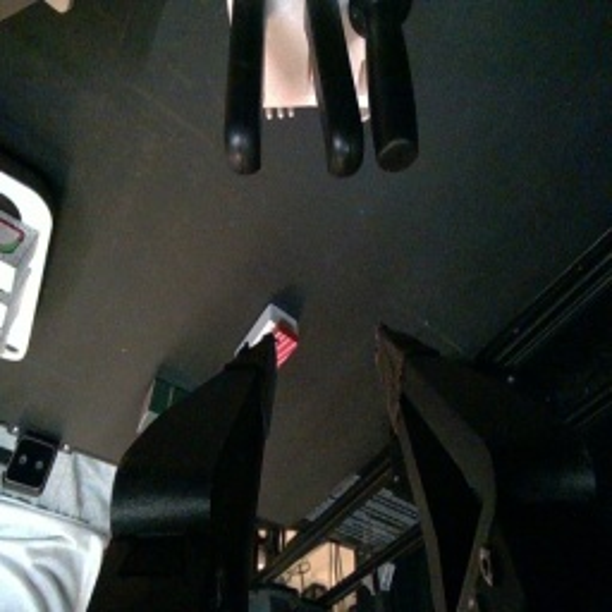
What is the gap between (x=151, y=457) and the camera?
7.6 centimetres

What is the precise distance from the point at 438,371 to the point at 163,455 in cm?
7.0

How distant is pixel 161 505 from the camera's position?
0.07 meters

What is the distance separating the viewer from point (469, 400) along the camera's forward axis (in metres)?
0.09

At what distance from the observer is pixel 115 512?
0.231 feet

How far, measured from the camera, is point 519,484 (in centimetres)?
7.1

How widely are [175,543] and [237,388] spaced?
0.04 metres

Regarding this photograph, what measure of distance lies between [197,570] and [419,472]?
6.9 centimetres

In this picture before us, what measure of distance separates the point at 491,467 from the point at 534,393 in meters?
0.48

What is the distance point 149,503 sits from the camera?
0.07m

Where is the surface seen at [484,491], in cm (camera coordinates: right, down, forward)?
(3.5, 2.7, 7.3)

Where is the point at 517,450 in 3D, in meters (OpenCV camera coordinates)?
(0.041, 0.021, 0.072)

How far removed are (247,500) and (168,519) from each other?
0.04 metres

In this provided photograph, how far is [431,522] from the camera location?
0.337ft

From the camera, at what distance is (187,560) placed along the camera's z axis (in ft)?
0.23

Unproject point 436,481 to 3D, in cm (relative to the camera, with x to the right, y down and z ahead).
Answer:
(3.8, 3.8, 10.8)

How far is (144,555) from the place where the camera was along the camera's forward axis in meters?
0.07
